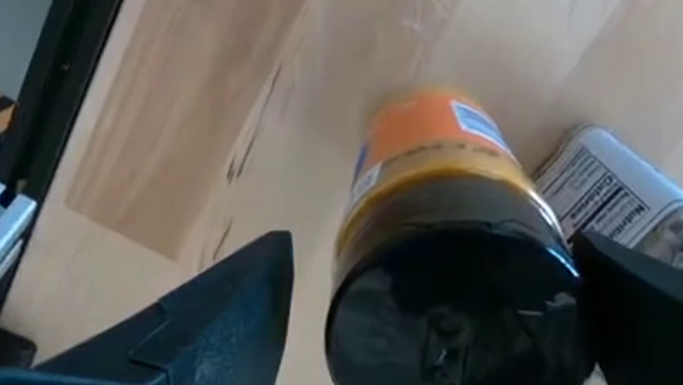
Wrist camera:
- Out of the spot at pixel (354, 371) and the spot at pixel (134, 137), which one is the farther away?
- The spot at pixel (134, 137) is the farther one.
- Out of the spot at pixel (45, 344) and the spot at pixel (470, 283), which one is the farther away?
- The spot at pixel (45, 344) is the farther one.
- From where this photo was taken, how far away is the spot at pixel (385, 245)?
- Approximately 86 mm.
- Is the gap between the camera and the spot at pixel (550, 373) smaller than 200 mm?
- Yes
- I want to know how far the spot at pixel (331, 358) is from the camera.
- Maybe 92 mm.
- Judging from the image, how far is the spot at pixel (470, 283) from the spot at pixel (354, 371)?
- Straight line: 24 mm.
